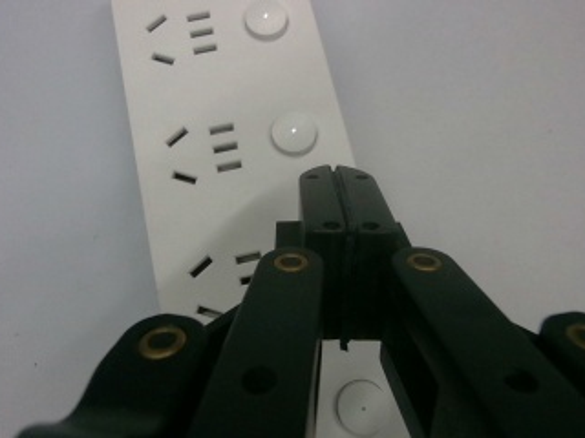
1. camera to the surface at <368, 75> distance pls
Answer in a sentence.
The z-distance from the camera to the surface at <368, 75> is 16.8cm.
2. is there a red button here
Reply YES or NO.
NO.
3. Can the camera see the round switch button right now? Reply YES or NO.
YES.
